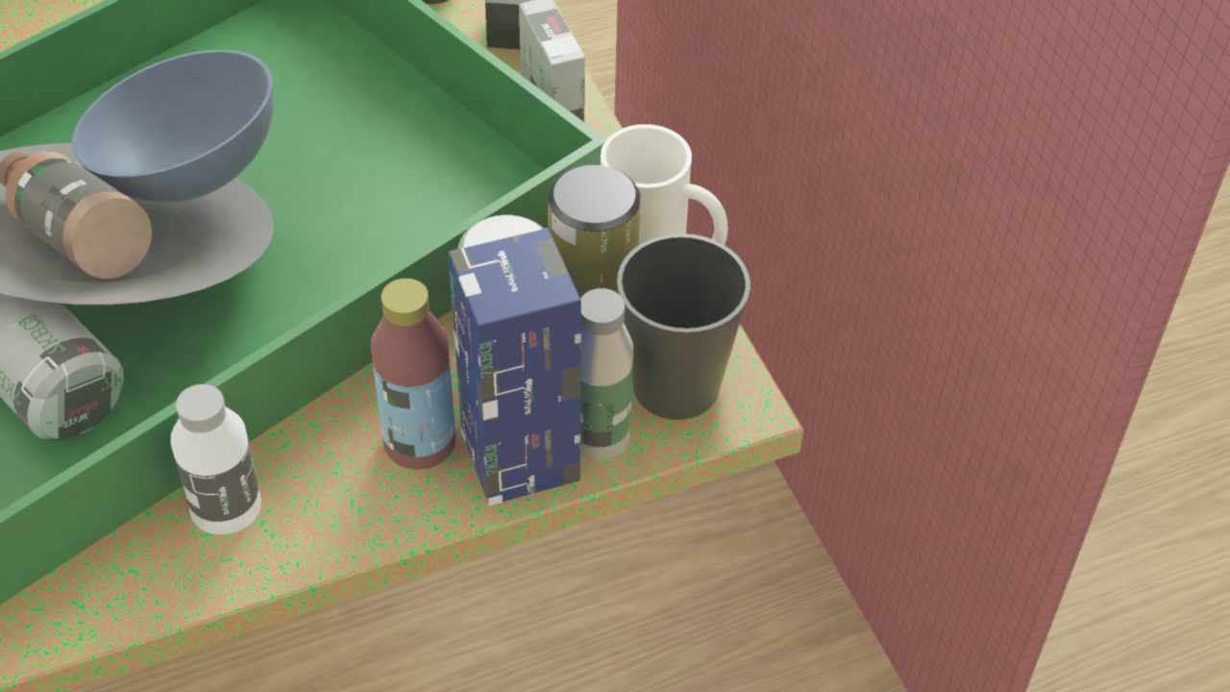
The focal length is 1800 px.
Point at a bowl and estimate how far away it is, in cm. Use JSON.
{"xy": [178, 126], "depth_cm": 140.5}
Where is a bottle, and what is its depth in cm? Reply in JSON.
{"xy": [76, 212], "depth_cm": 123.9}
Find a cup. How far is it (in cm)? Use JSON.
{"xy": [681, 299], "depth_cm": 130.5}
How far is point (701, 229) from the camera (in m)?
2.275
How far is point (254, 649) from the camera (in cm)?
207.3
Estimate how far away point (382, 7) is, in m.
1.528
